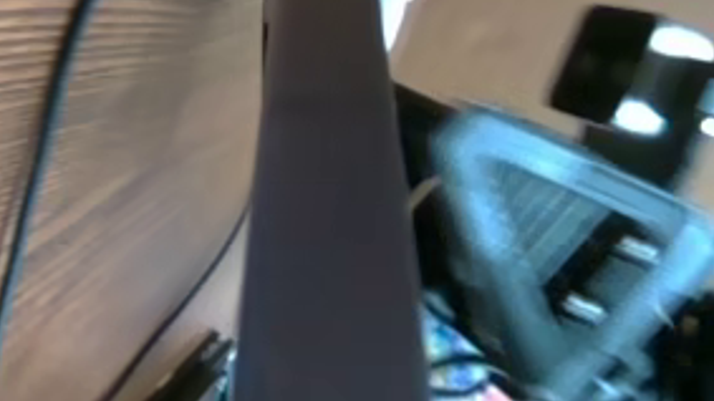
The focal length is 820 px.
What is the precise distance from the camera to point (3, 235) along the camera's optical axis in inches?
10.00

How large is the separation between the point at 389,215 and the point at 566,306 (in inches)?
6.39

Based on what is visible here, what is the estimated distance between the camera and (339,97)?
0.084m

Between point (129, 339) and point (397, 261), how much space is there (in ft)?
1.287

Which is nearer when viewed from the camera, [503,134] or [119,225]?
[503,134]

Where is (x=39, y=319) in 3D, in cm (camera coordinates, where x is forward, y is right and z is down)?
(30.9, -12.5, 4.6)

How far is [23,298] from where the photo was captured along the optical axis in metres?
0.289

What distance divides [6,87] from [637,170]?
201mm

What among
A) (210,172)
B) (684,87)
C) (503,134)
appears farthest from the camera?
(210,172)

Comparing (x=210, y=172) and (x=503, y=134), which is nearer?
(x=503, y=134)

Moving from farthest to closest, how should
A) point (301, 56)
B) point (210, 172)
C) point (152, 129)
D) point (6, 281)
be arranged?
point (210, 172)
point (152, 129)
point (6, 281)
point (301, 56)

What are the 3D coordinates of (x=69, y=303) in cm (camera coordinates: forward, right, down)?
(32.9, -12.0, 4.3)

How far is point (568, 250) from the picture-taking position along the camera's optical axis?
22.0cm

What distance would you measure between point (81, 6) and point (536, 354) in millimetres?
163

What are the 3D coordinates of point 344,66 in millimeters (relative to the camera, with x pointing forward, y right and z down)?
(89, -2, -14)

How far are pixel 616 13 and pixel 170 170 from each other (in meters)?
0.202

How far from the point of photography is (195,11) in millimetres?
323

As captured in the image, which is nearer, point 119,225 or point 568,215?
point 568,215

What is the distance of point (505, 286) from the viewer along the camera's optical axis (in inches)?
8.48

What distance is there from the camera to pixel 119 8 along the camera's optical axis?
26.2cm

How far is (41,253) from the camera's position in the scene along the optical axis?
28.6 cm

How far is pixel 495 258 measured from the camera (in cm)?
21.3

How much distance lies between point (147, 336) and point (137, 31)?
0.768 feet
